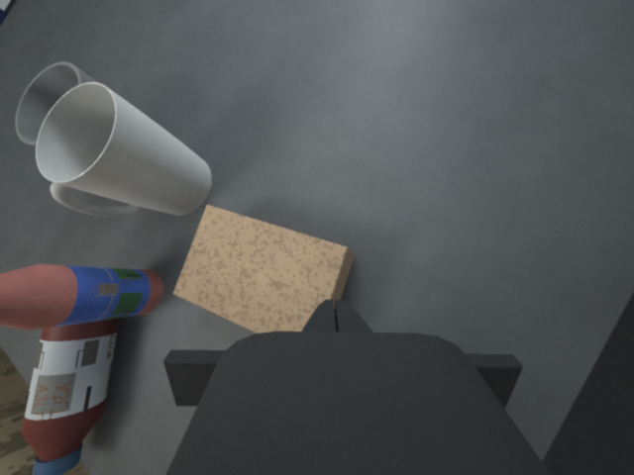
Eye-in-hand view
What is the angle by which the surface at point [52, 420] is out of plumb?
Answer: 51°.
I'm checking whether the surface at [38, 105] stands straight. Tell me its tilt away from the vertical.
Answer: 1°.
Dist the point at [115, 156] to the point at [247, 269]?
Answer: 120 mm.
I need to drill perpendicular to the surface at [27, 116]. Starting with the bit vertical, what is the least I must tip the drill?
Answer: 90°.
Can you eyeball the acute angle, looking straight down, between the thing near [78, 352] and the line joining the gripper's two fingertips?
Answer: 89°.
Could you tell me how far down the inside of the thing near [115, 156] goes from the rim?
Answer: 101 mm.
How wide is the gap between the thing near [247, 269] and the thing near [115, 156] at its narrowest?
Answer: 43 mm.
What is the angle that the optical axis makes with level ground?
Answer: 72°.
